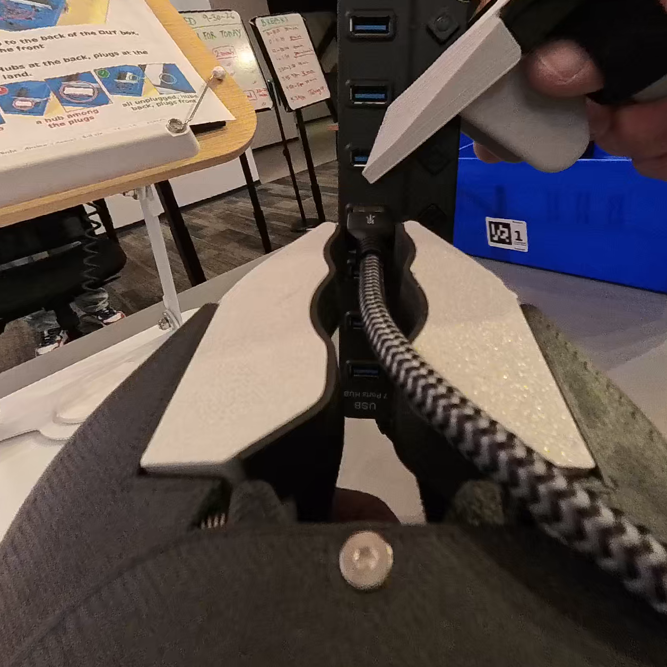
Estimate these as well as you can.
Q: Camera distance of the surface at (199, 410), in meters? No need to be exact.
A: 0.08 meters
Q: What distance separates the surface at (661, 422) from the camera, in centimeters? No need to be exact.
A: 21 centimeters
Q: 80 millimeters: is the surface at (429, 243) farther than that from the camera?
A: yes
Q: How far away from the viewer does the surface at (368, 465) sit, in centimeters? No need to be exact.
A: 24 centimeters
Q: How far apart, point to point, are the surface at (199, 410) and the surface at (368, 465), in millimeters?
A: 178 millimeters
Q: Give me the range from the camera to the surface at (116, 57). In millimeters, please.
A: 280 millimeters
